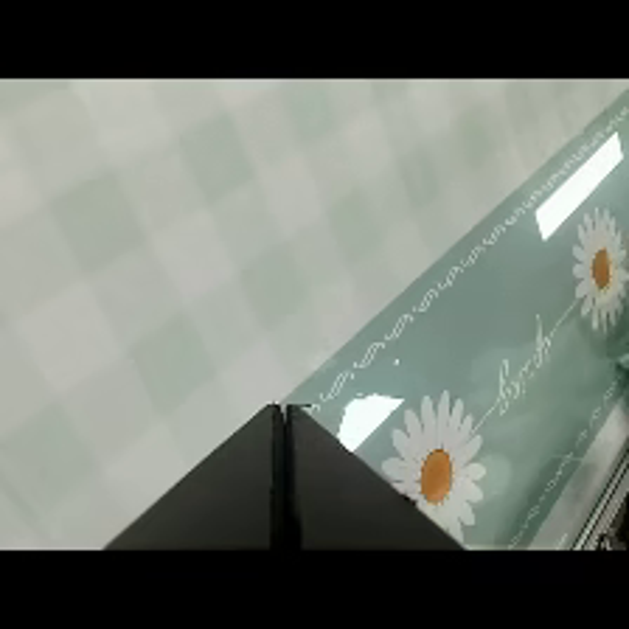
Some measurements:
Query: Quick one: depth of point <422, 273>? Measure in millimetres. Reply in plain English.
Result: The depth of point <422, 273> is 482 millimetres.
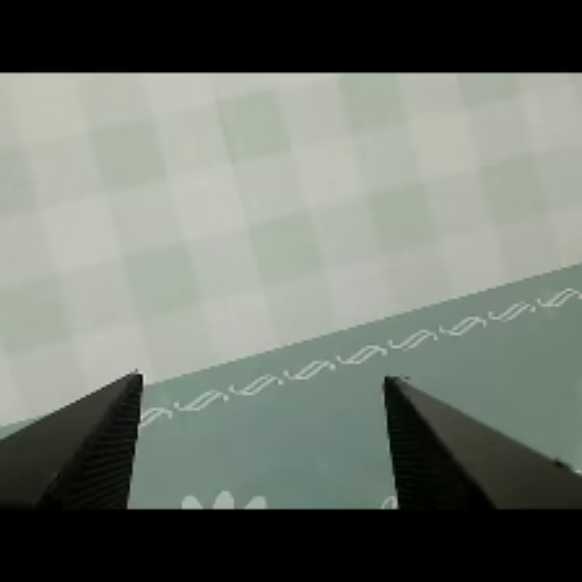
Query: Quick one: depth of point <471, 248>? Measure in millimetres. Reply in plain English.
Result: The depth of point <471, 248> is 411 millimetres.
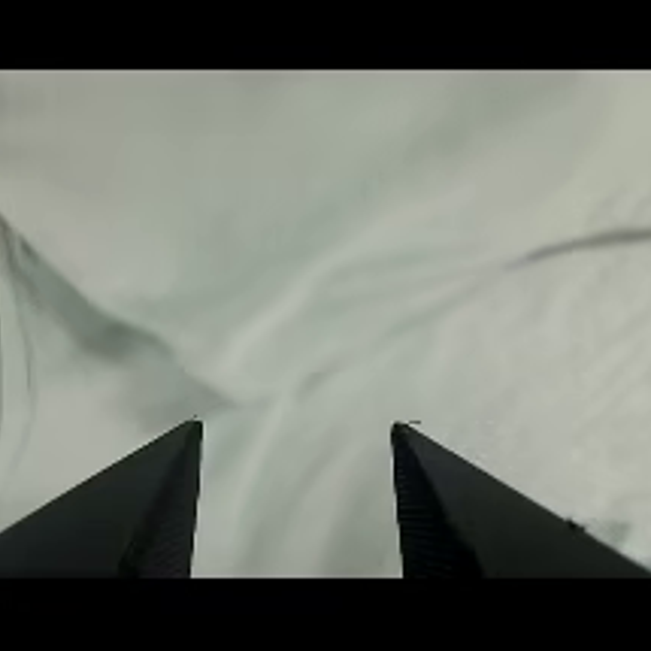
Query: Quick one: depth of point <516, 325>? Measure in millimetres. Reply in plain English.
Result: The depth of point <516, 325> is 307 millimetres.
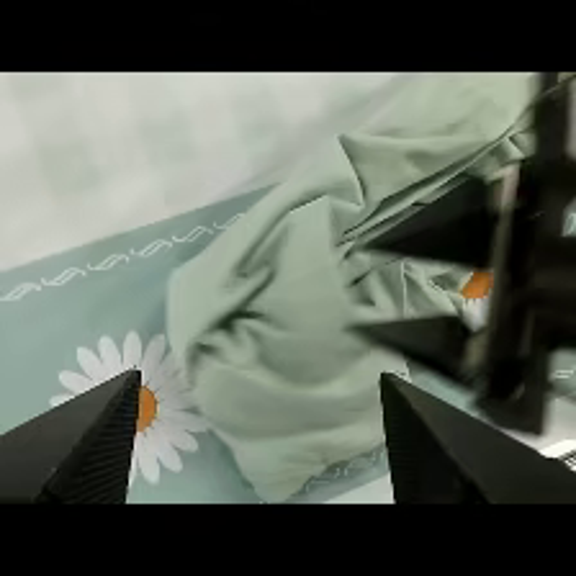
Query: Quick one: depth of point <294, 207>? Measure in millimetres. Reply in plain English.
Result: The depth of point <294, 207> is 516 millimetres.
